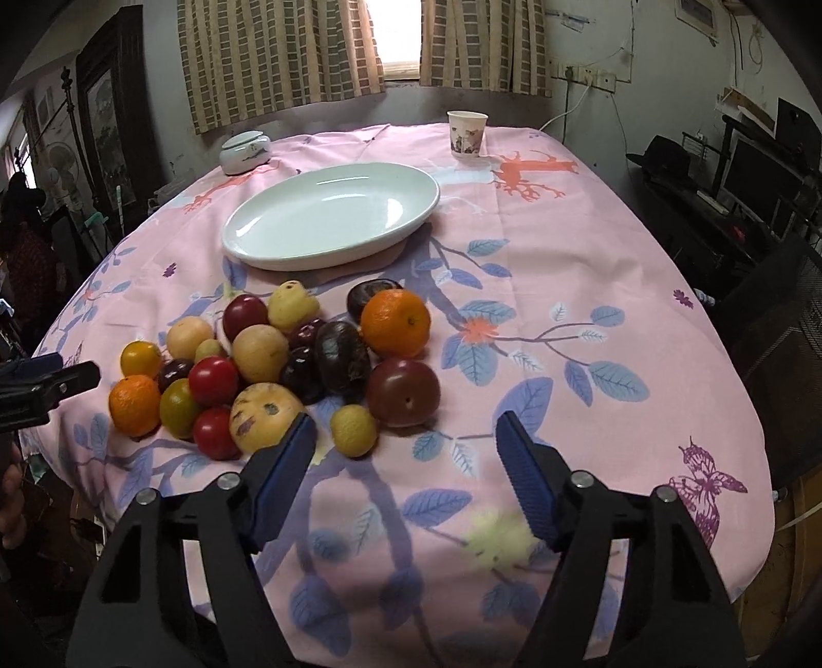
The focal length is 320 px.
To push the white lidded bowl @ 244,151 off the nearer of the photo's left and right edges, which side of it do I poke, left or right? right
Hit the white lidded bowl @ 244,151 sideways toward the farthest side edge of the frame. Which way is that, right or left? right
If the gripper ignored the item closer to the image's bottom edge, which of the dark red tomato @ 403,393 or the paper cup would it pick? the paper cup
